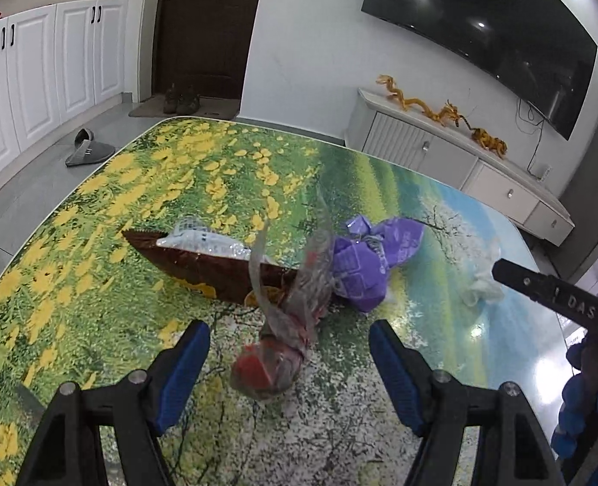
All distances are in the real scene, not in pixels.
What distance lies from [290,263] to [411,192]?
0.674 ft

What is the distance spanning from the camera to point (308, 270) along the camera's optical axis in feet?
0.449

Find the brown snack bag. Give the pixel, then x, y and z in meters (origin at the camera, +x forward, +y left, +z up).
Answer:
(207, 270), at (0.131, 0.047, -0.014)

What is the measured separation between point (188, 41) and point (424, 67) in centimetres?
168.8

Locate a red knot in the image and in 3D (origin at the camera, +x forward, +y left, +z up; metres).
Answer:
(270, 369), at (0.087, 0.010, -0.045)

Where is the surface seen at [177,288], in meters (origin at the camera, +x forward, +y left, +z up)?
(0.151, 0.075, -0.028)

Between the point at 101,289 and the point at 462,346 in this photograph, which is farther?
the point at 462,346

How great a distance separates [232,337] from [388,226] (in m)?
0.131

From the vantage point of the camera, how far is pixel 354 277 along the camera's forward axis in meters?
0.143

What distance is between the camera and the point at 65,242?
149 millimetres

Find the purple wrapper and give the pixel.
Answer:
(362, 263)

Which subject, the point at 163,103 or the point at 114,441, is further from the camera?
the point at 163,103

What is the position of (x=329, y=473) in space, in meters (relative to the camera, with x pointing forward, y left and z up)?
(0.093, -0.016, -0.112)

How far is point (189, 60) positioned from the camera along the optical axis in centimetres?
160.1

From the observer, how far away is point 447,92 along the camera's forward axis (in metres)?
1.092

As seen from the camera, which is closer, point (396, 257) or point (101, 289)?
point (101, 289)

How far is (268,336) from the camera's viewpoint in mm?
116

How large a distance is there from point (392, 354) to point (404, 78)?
1439 millimetres

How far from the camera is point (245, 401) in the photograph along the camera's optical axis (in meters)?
0.114

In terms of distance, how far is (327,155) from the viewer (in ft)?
1.057
